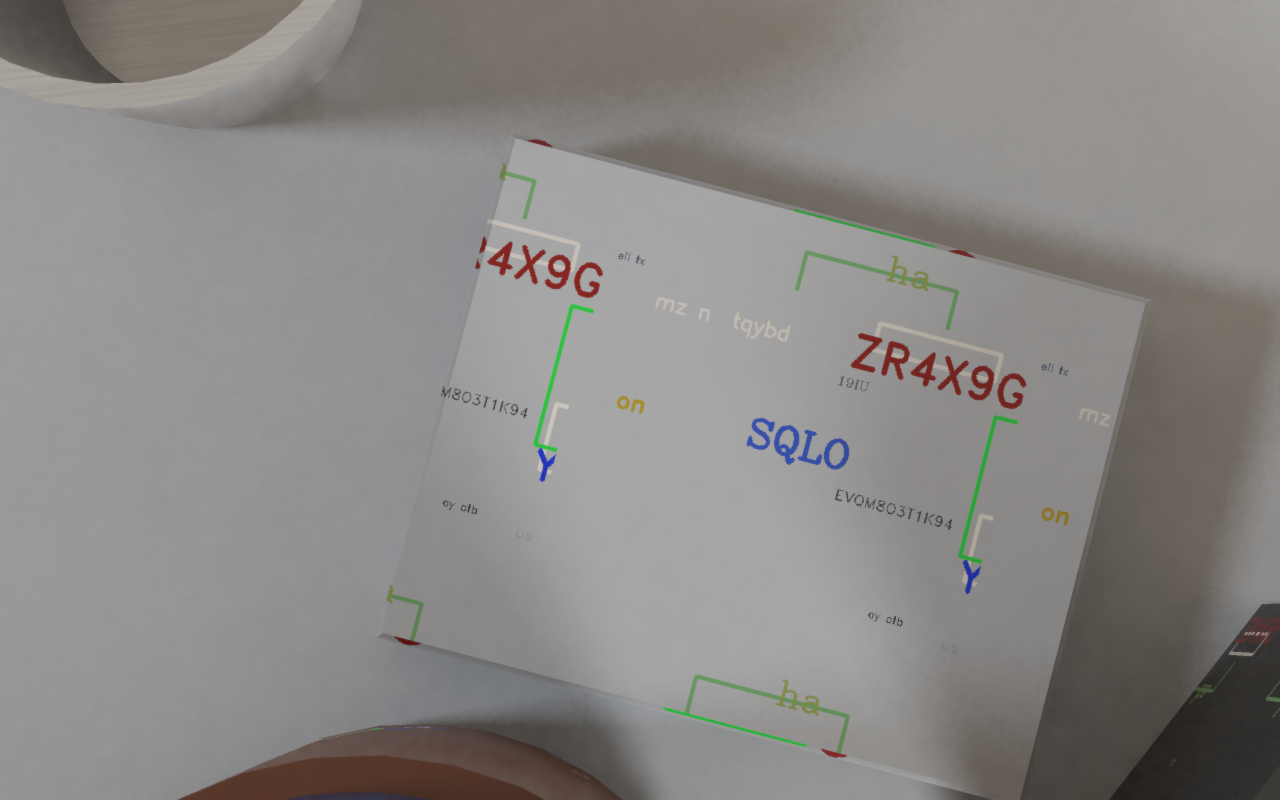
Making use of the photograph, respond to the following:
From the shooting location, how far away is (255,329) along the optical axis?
45.7 centimetres

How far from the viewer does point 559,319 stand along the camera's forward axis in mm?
429

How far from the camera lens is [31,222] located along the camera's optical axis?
457mm

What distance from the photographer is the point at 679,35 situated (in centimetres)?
46.0

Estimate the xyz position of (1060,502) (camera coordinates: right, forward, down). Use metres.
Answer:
(0.056, 0.428, 0.014)

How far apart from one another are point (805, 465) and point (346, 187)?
81 mm

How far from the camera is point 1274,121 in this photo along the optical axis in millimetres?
460

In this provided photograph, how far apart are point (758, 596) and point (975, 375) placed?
0.137 feet

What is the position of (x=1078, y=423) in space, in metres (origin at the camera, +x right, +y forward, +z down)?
(0.059, 0.428, 0.003)

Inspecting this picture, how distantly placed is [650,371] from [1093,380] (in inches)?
2.35

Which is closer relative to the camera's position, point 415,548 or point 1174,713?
point 415,548

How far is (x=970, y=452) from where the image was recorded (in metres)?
0.428

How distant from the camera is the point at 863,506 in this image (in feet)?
1.402

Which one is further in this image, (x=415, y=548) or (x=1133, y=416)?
(x=1133, y=416)

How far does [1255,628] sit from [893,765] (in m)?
0.058

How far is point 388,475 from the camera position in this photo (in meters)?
0.455

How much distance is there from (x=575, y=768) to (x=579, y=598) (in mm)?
29

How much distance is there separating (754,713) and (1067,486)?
52mm

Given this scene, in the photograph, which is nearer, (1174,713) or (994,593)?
(994,593)

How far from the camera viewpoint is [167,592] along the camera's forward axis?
17.88 inches

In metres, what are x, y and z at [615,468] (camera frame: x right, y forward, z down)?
(-0.003, 0.427, 0.009)
